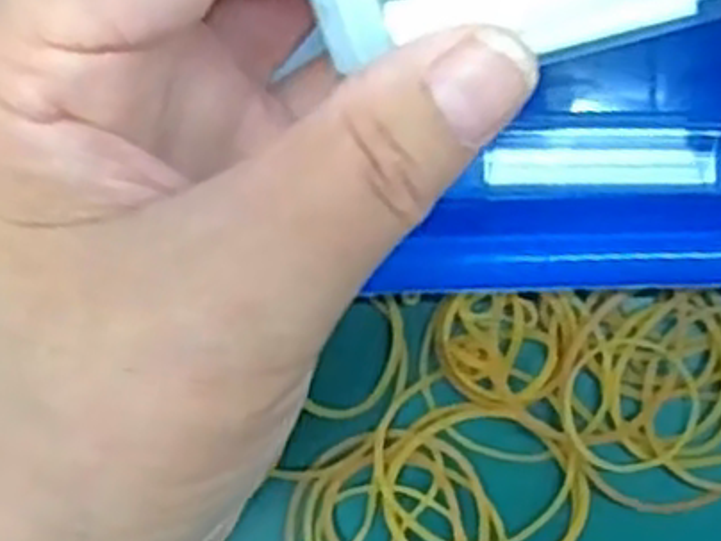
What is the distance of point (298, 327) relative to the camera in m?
0.165

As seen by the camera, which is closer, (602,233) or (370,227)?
(370,227)

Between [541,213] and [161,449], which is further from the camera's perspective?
[541,213]

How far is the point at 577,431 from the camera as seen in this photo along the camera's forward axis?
26.2 centimetres

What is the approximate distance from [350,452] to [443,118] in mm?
113

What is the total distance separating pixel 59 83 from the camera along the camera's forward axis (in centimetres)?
16.2

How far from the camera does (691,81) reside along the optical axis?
26.7cm

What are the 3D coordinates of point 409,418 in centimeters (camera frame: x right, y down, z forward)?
(1.1, 3.3, 26.4)

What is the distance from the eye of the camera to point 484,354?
0.257 metres

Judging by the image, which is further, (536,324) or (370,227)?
(536,324)

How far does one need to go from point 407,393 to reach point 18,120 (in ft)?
0.413

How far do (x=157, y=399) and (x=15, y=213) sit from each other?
3.1 cm

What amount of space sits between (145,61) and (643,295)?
13.4 centimetres

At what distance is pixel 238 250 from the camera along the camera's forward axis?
161mm

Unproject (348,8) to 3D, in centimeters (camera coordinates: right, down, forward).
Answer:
(-0.1, -3.7, 17.3)

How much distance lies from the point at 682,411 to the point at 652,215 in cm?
4.6

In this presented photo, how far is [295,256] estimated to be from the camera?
0.163 meters

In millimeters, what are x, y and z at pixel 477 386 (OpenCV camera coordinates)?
(26, 26, 259)

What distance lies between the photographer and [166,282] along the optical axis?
16.0cm

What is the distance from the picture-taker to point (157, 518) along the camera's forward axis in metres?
0.171

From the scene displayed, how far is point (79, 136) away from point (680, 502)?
0.541 ft
